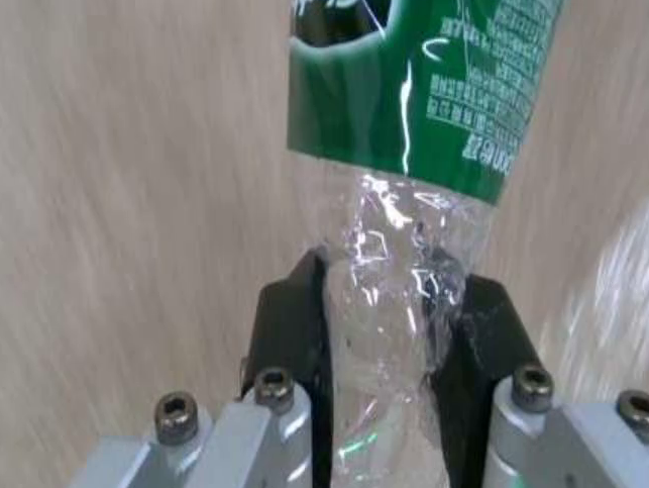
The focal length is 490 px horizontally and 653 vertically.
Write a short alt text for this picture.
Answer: A gripper squeezes a clear, crinkled plastic item with a green label above a blurry light brown surface.
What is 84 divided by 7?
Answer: 84 divided by 7 is 12.
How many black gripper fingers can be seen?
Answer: There are two black gripper fingers.
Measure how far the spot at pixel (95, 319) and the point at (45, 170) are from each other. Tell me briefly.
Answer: About 92 millimeters apart.
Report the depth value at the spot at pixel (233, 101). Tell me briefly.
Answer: 337 millimeters or so.
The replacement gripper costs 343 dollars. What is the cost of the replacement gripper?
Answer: 343 dollars
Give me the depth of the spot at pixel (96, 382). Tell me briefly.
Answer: About 309 millimeters.
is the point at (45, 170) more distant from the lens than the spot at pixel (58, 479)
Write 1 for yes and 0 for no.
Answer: 1
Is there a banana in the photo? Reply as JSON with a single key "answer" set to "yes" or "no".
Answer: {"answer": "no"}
